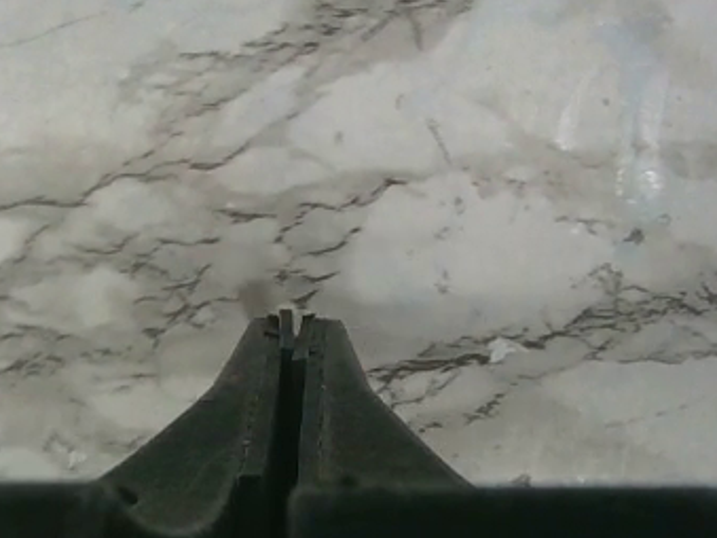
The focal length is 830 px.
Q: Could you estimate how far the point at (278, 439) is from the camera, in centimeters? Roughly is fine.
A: 9 cm
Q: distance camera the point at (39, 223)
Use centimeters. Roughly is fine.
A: 23 cm
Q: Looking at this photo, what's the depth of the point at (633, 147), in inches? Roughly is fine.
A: 8 in
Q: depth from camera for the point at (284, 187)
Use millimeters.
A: 219 mm
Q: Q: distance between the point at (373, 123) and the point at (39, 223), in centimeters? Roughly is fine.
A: 10 cm
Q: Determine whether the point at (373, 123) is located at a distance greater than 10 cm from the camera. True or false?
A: true
